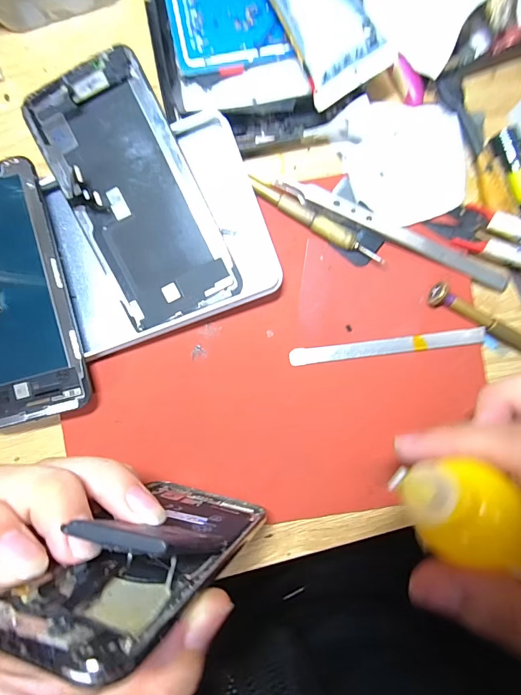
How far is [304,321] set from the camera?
234mm

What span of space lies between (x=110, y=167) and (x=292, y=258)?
0.109 meters

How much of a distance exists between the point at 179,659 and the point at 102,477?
64 millimetres

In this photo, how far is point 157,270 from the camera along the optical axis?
222 mm

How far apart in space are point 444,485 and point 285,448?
0.395ft

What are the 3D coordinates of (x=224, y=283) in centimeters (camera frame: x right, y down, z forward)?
(-2.0, -3.5, 22.1)

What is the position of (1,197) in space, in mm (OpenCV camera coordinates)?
(-142, -82, 221)

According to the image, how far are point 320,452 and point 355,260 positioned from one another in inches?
4.42

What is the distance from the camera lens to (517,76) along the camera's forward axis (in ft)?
0.799

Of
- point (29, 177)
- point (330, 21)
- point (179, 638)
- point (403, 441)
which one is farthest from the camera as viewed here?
point (29, 177)

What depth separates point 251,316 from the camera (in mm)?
235

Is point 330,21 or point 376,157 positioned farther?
point 376,157

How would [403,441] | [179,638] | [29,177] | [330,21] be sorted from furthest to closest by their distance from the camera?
[29,177] > [330,21] > [403,441] > [179,638]

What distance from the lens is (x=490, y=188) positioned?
0.234 meters

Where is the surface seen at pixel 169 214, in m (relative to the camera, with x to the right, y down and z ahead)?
(-0.049, -0.071, 0.216)

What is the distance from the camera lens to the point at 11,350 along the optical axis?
0.729 feet

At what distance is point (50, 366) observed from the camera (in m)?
0.221

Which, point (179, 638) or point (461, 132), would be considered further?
point (461, 132)

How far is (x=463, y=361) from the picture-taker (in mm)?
237

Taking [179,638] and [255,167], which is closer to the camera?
[179,638]

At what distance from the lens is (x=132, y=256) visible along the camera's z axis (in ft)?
0.725

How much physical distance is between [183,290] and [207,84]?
0.116m

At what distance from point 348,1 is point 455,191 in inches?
4.30
